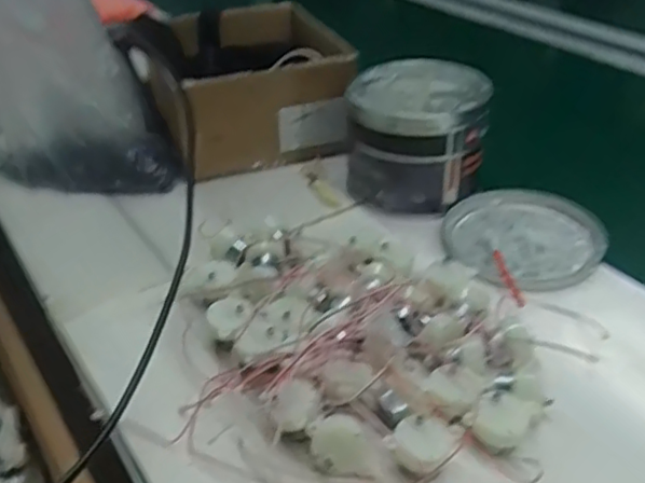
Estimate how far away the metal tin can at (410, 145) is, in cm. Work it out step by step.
Edges: (419, 58), (419, 213)
True span ≈ 14.8 cm
Span in the image = 213 − 58 = 155 px
Focal length ≈ 670 px
Distance from the camera = focal length × true span / span in the image = 670 × 14.8 / 155 = 64.0 cm
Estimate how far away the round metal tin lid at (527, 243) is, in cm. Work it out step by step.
Edges: (442, 222), (603, 255)
True span ≈ 14.2 cm
Span in the image = √((603 − 442)² + (255 − 222)²) = 164 px
Distance from the camera = focal length × true span / span in the image = 670 × 14.2 / 164 = 58.0 cm
